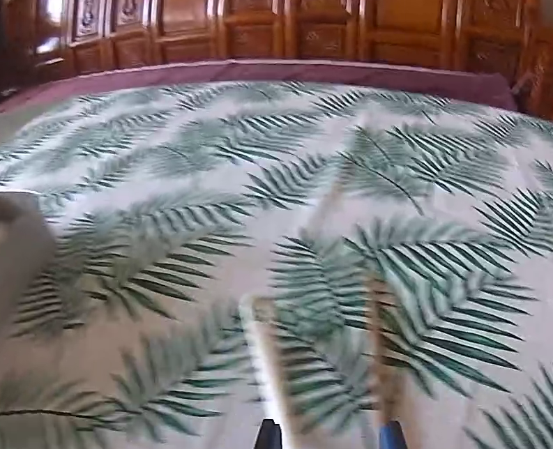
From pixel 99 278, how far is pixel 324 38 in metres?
1.086

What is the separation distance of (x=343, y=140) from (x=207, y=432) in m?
0.337

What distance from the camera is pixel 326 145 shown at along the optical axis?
17.45 inches

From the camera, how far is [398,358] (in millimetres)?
221

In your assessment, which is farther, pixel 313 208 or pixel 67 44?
pixel 67 44

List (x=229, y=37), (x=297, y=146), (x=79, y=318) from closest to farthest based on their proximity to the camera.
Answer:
(x=79, y=318)
(x=297, y=146)
(x=229, y=37)

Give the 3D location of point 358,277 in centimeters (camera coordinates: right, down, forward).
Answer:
(5.4, 3.4, 27.6)

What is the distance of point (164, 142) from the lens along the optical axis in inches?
19.42

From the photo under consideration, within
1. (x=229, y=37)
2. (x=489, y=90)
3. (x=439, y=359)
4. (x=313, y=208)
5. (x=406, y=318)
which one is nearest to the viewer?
(x=439, y=359)

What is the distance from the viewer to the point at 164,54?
138.5 centimetres

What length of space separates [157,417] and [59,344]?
0.101 meters

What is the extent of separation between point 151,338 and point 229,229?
0.369ft

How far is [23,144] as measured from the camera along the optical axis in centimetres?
60.8

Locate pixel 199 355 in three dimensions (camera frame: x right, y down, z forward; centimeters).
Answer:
(-4.6, 7.3, 23.6)

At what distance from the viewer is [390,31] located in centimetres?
110.2

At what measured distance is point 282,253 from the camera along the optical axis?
0.996ft

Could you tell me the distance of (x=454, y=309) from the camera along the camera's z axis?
24.5 centimetres

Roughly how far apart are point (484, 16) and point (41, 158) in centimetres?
108.3

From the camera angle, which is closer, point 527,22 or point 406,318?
point 406,318

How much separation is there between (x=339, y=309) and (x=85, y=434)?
0.548 ft

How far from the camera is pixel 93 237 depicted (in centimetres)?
35.0

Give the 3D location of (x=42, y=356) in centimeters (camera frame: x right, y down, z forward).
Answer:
(-16.0, 7.7, 24.8)
